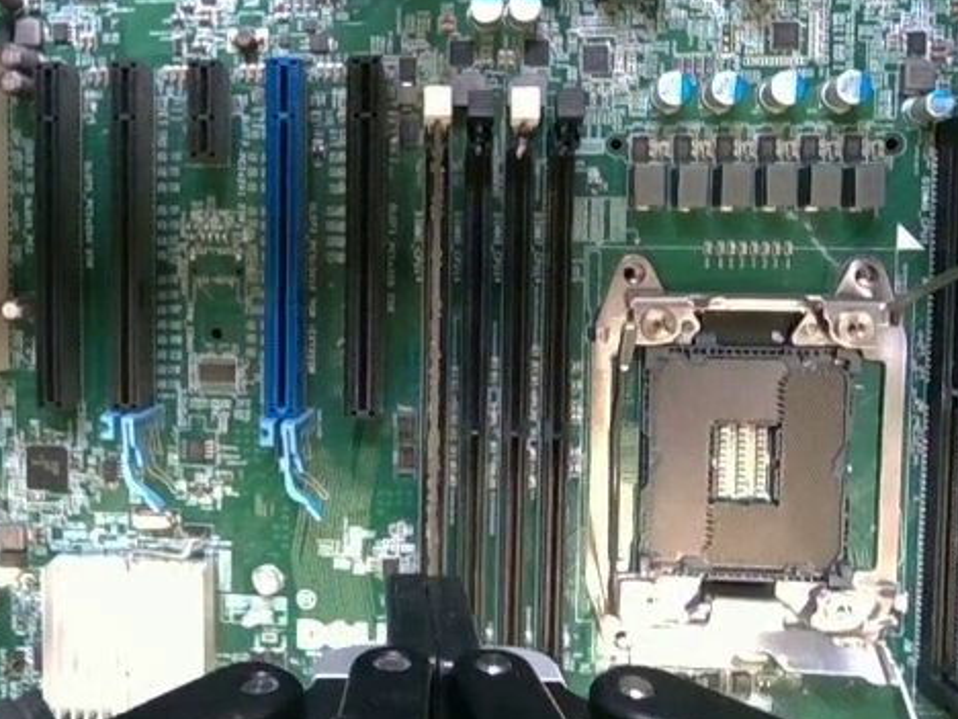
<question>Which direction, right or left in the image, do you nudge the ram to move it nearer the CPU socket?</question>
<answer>Right</answer>
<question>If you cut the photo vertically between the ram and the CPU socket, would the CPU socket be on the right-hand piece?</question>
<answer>Yes</answer>
